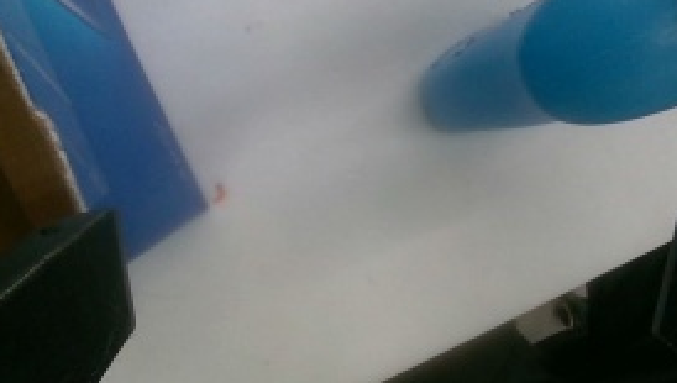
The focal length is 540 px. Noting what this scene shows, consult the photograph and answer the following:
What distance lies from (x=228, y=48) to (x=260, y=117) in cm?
4.2

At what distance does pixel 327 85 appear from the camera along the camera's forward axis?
306 mm

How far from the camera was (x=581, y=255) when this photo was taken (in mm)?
328

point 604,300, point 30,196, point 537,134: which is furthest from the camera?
point 604,300

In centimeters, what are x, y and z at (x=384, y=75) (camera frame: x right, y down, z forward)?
(2.6, -6.6, 30.9)

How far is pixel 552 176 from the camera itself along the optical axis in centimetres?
32.3

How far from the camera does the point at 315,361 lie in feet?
1.04

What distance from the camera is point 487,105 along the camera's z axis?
0.22 m

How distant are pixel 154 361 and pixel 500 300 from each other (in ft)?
0.69

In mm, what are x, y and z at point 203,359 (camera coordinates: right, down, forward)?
(-79, 99, 312)

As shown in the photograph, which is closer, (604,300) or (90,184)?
(90,184)

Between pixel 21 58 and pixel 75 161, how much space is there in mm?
30

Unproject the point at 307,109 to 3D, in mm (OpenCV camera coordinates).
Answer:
(-17, -46, 307)

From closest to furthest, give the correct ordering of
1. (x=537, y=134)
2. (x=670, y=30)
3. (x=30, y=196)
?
1. (x=670, y=30)
2. (x=30, y=196)
3. (x=537, y=134)

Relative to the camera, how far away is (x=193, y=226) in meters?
0.30

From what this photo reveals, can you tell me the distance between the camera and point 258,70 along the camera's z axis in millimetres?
302

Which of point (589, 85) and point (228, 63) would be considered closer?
point (589, 85)

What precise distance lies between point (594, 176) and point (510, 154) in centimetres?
5.5

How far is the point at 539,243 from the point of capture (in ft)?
1.07

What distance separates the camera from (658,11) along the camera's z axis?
0.473 ft

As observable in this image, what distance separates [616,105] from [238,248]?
213 millimetres

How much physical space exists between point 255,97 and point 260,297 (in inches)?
4.53
